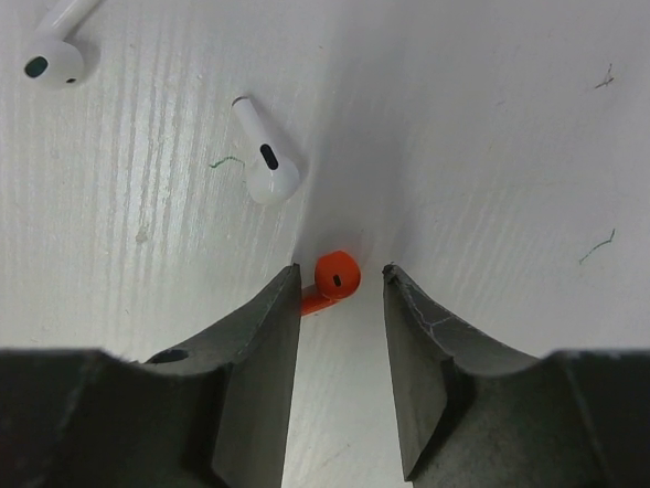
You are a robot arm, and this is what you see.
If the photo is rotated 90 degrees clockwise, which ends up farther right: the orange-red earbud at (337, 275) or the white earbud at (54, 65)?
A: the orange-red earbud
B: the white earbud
B
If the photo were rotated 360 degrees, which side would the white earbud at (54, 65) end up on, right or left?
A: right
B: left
B
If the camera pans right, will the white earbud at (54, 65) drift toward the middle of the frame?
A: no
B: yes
A
